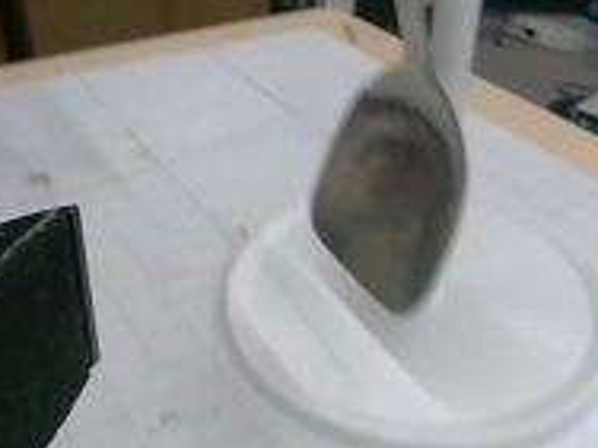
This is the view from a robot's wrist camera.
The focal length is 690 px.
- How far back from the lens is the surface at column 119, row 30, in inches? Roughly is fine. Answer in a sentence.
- In camera coordinates, the surface at column 119, row 30 has a depth of 77 inches.
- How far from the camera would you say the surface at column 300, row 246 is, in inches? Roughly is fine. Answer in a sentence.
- From the lens, the surface at column 300, row 246 is about 16 inches away.
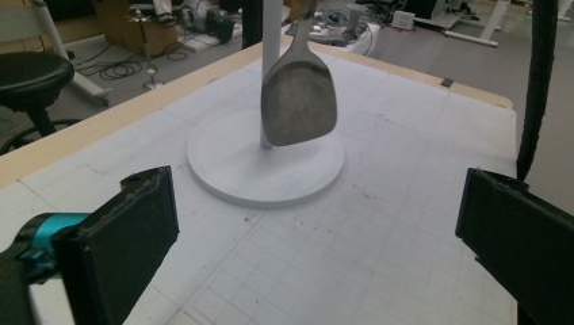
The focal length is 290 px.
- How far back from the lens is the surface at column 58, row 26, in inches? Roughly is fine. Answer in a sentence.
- In camera coordinates, the surface at column 58, row 26 has a depth of 81 inches.
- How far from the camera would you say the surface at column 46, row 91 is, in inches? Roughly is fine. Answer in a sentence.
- From the lens, the surface at column 46, row 91 is about 36 inches away.
